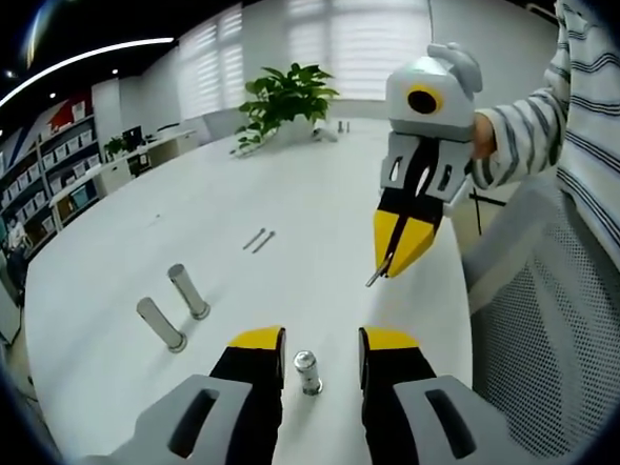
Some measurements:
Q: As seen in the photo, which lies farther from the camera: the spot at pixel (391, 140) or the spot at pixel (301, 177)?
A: The spot at pixel (301, 177).
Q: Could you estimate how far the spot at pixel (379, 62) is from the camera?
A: 174.7 centimetres.
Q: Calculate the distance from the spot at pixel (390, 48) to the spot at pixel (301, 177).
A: 222.5 centimetres.
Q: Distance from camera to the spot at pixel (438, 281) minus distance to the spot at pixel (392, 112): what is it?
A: 7.8 centimetres.
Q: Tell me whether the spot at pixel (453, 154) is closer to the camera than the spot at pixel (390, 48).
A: Yes.
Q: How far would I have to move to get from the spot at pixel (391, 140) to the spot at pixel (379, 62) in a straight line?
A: 238.5 centimetres.
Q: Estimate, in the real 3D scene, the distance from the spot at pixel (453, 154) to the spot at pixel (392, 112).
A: 6.2 centimetres.
